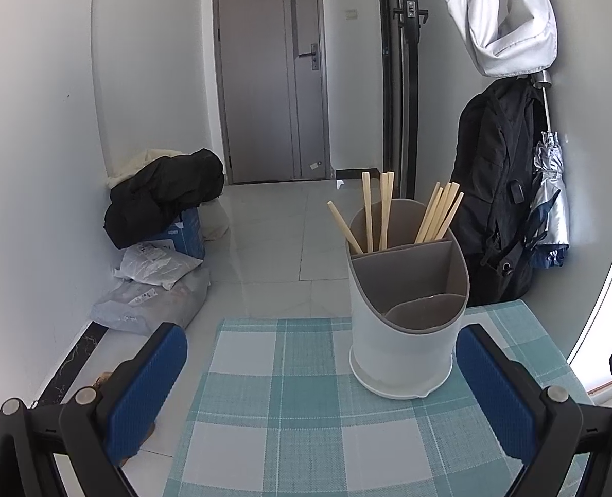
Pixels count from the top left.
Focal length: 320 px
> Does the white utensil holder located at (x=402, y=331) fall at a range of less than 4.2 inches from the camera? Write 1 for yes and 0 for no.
0
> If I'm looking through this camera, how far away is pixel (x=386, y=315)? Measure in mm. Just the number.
252
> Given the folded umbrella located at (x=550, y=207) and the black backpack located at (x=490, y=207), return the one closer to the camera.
folded umbrella
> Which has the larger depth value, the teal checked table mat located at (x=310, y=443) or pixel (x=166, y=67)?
pixel (x=166, y=67)
